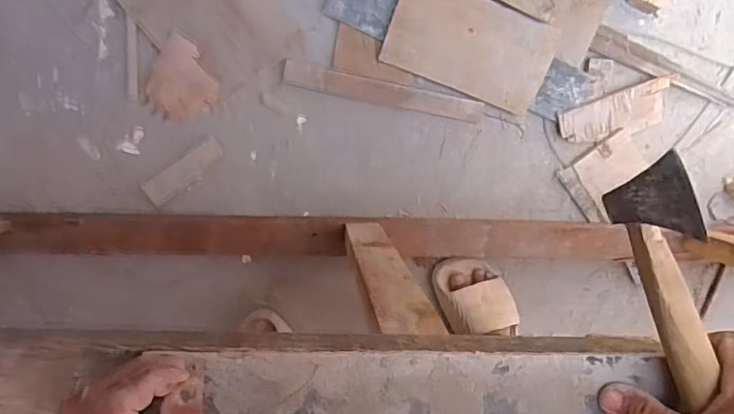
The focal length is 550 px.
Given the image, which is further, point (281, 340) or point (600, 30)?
point (600, 30)

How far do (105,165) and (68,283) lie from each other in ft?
0.707

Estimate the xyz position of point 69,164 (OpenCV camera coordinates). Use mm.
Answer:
(-500, -71, 919)

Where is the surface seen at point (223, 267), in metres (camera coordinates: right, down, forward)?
(-0.255, 0.107, 0.974)

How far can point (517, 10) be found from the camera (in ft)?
3.025

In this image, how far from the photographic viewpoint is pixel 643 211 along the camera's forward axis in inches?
14.91

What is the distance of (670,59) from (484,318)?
60.8 centimetres

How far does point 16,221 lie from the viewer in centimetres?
83.9

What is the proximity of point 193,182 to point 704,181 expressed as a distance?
38.16 inches

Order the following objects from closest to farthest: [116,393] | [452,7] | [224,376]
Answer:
[116,393], [224,376], [452,7]

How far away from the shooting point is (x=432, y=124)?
997 mm

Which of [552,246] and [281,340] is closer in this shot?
[281,340]

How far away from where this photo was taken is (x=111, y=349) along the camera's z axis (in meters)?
0.378

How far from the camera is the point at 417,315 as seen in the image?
0.482m

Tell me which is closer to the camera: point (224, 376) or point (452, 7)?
point (224, 376)

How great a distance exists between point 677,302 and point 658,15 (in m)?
0.839

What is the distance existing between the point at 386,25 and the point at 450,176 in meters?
0.297

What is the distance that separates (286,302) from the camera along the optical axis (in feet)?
3.322

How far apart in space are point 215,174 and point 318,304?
0.296 metres

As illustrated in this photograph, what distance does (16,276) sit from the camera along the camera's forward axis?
2.985ft

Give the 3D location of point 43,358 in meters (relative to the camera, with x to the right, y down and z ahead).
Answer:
(-0.218, 0.102, 0.370)

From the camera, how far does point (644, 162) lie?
3.467ft

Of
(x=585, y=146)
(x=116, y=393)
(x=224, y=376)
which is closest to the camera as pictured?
(x=116, y=393)
